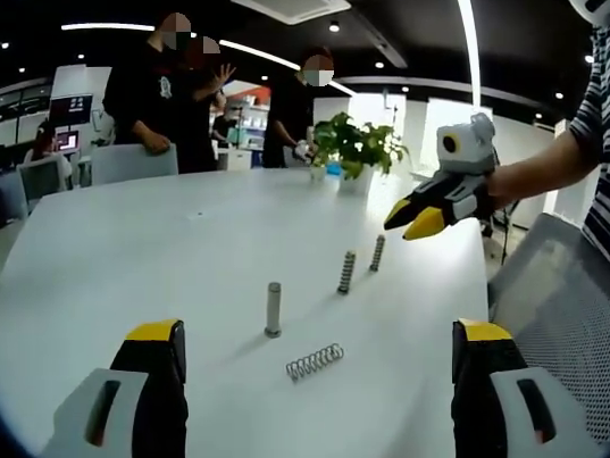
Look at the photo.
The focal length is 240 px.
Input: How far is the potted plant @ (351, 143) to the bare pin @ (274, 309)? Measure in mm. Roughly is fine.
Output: 831 millimetres.
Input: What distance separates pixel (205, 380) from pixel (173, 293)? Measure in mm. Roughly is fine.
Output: 130 millimetres.
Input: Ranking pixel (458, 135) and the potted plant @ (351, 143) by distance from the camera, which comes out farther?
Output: The potted plant @ (351, 143).
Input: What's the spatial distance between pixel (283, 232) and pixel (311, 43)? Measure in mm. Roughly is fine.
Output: 4221 millimetres.
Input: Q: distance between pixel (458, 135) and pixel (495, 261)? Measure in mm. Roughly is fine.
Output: 2597 millimetres.
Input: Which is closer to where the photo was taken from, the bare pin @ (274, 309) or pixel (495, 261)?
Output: The bare pin @ (274, 309).
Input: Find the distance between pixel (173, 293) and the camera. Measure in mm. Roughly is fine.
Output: 249 millimetres.
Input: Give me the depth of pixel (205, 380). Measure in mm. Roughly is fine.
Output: 154 millimetres.
